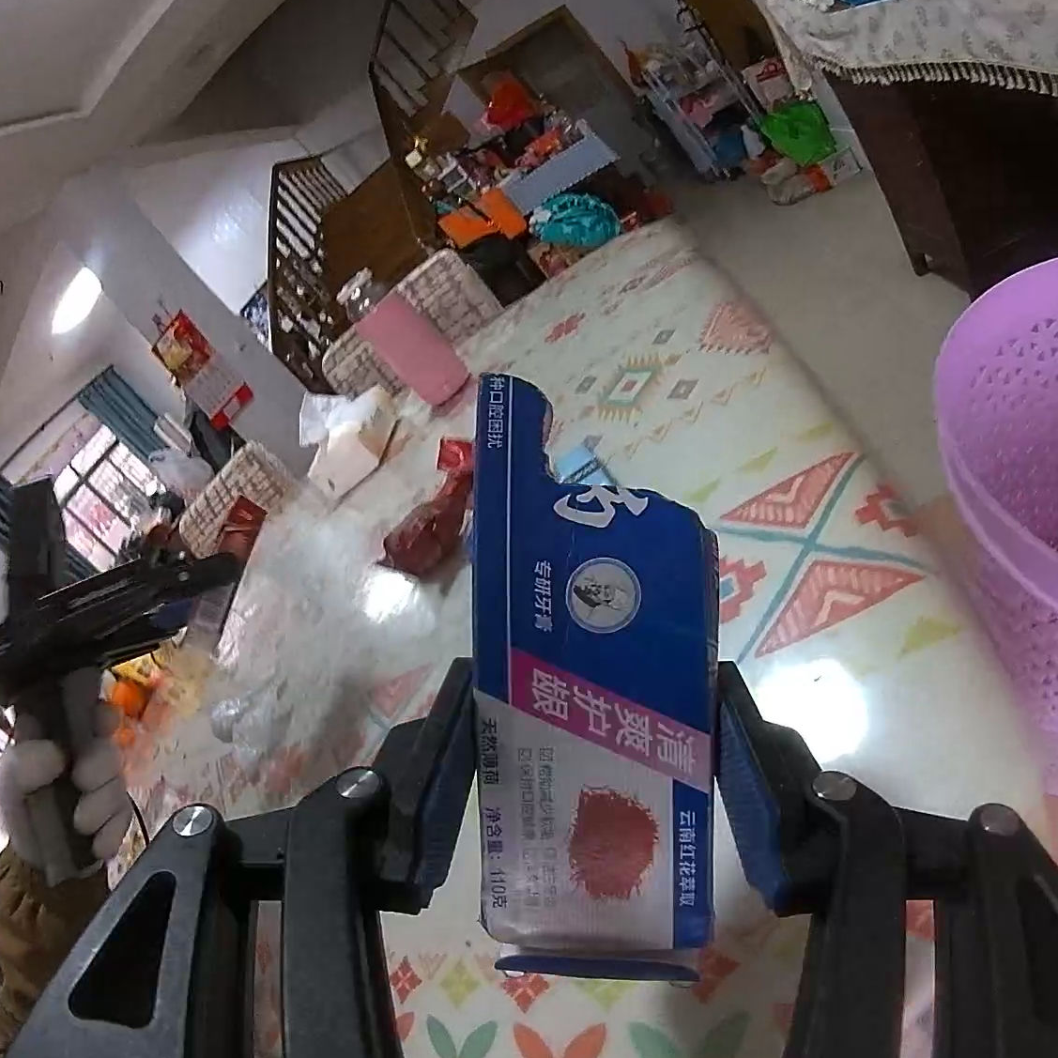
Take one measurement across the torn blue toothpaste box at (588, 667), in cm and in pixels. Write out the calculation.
Real size ≈ 4.6 cm
Edges: (473, 669), (716, 665)
Size in the image = √((716 − 473)² + (669 − 665)²) = 243 px
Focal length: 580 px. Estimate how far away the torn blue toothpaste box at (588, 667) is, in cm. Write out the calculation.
Distance = focal length × real size ÷ size in the image = 580 × 4.6 ÷ 243 = 11.0 cm
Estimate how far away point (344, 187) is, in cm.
443.8
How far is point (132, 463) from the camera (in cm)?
520.1
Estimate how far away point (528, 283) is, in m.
2.701
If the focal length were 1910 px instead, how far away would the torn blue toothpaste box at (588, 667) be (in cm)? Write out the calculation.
Distance = focal length × real size ÷ size in the image = 1910 × 4.6 ÷ 243 = 36.2 cm
